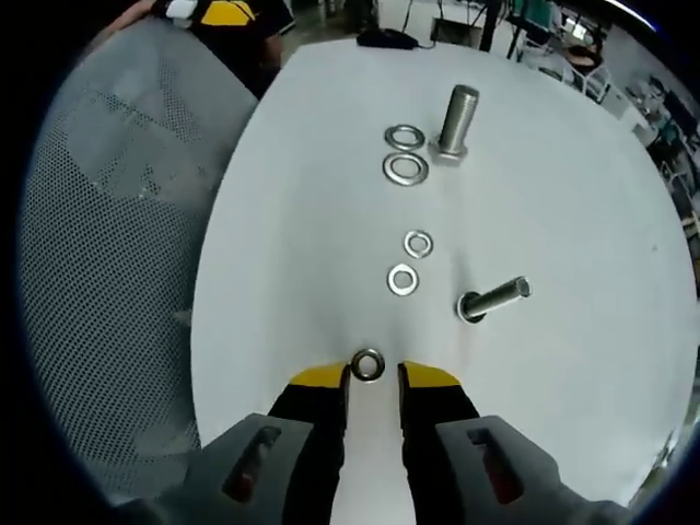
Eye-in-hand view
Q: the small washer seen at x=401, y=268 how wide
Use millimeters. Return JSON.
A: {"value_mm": 19}
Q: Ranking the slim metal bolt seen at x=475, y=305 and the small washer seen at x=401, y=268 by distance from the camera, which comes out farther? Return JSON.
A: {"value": "small washer"}
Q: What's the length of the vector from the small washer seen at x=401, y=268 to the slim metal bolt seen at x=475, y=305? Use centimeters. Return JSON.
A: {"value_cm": 5.1}
